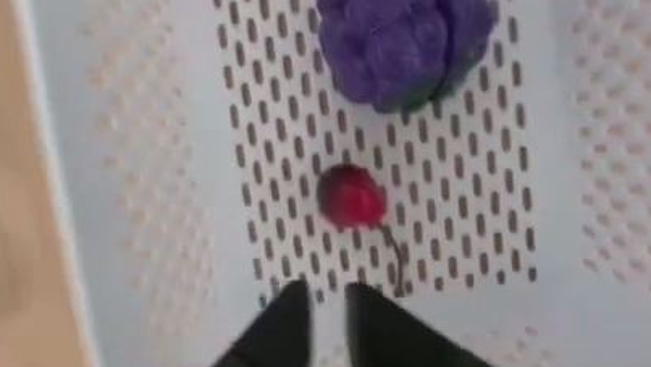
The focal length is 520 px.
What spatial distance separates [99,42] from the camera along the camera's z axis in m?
0.13

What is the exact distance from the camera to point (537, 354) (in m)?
0.17

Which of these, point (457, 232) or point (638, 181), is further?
point (457, 232)

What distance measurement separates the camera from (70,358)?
0.657ft

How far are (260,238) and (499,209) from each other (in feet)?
0.27

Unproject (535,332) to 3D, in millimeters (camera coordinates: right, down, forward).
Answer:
(69, 50, 176)

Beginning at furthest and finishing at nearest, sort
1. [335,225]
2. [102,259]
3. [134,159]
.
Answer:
[335,225] → [134,159] → [102,259]

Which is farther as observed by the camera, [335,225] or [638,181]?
[335,225]

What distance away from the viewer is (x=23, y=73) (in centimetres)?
19.1

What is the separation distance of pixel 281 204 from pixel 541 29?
0.333ft

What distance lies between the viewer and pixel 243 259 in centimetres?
18.6

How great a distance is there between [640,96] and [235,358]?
127 mm

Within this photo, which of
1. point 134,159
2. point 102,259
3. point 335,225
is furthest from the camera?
point 335,225

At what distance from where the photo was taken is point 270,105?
184 millimetres

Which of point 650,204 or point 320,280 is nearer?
point 650,204

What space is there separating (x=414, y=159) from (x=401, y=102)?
3.5 cm

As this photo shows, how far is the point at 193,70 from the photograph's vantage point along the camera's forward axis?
0.18 metres

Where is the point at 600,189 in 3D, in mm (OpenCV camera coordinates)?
(82, 2, 164)

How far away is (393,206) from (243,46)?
7.6 centimetres

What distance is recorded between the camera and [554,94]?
17.5cm

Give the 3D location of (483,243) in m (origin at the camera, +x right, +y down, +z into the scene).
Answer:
(0.053, 0.020, 0.180)

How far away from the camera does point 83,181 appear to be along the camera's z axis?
4.60 inches

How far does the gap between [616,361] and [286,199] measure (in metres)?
0.11
